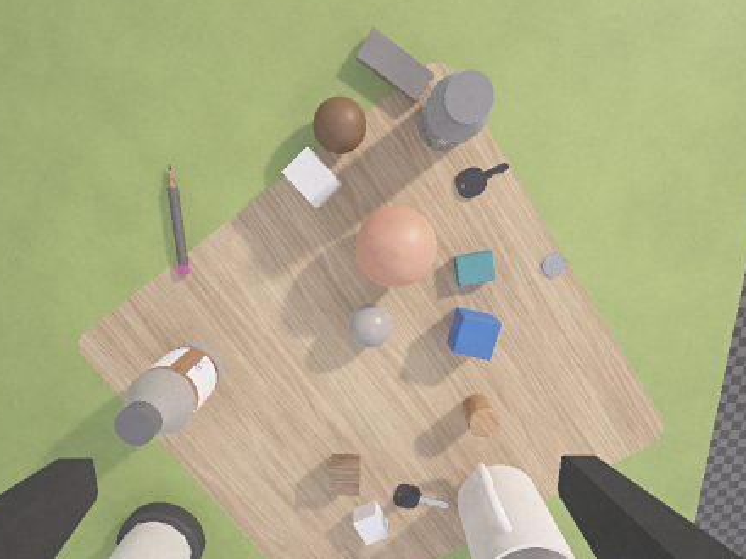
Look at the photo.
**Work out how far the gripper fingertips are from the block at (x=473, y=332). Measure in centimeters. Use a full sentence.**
The distance separating the block at (x=473, y=332) from the fingertips is 32cm.

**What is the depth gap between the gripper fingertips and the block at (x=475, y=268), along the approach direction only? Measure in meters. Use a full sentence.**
Along the tool axis, the block at (x=475, y=268) sits beyond the tool tip by 0.31m.

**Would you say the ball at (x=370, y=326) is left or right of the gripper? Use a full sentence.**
Relative to the gripper, the ball at (x=370, y=326) is on the right.

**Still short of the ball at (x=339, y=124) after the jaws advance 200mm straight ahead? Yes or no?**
Yes.

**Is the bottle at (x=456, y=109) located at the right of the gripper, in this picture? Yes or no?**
Yes.

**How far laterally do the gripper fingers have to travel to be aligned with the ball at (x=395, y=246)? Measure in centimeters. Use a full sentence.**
With respect to the gripper tips, the lateral displacement of the ball at (x=395, y=246) is 4cm to the right.

